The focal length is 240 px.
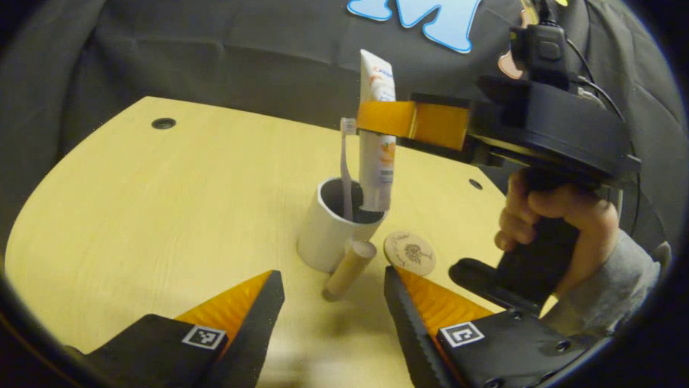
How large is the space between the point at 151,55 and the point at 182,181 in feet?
1.71

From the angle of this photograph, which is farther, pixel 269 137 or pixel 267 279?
pixel 269 137

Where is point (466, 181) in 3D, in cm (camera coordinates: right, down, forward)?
(41.2, -4.0, 73.6)

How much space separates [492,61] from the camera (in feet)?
1.78

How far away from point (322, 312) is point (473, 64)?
791 mm

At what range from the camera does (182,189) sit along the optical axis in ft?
1.01

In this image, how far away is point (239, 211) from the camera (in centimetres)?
32.3

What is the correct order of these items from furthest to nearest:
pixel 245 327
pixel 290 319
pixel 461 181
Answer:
pixel 461 181 → pixel 290 319 → pixel 245 327

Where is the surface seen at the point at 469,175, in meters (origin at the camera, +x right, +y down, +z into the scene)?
(0.458, -0.068, 0.793)

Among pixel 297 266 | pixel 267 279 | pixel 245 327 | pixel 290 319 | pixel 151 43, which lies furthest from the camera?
pixel 151 43

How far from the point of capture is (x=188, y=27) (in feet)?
1.25

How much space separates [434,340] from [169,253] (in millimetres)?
285

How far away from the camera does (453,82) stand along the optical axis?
60.7cm

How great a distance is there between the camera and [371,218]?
11.07 inches

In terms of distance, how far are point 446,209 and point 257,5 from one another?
74.6 centimetres

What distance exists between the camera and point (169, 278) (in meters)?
0.20

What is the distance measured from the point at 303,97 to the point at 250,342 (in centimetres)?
65.4

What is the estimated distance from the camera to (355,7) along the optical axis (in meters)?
0.43

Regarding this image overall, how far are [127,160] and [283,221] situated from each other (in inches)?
12.44

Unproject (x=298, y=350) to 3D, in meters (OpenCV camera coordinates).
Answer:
(-0.043, 0.187, 0.195)

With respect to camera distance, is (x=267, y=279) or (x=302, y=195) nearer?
(x=267, y=279)

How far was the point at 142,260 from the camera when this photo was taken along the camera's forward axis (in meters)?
0.20

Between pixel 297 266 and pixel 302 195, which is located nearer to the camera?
pixel 297 266
